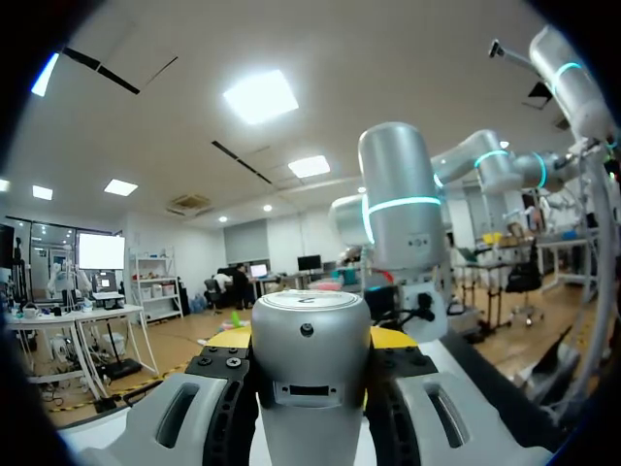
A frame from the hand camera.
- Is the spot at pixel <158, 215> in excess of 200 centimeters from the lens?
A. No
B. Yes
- B
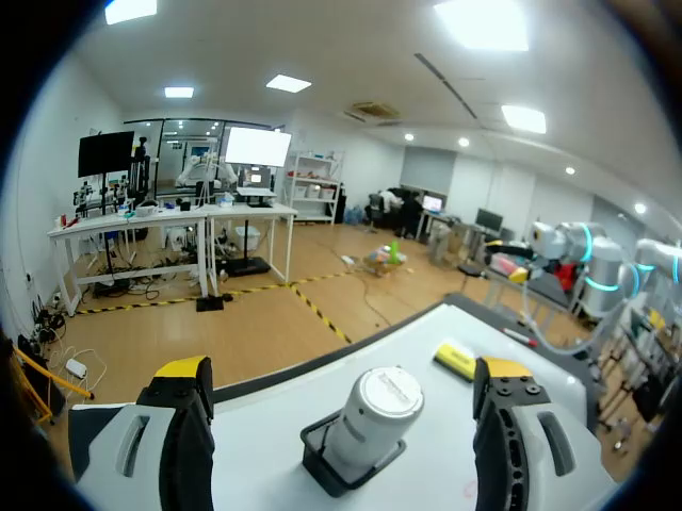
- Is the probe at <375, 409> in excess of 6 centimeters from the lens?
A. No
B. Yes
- B
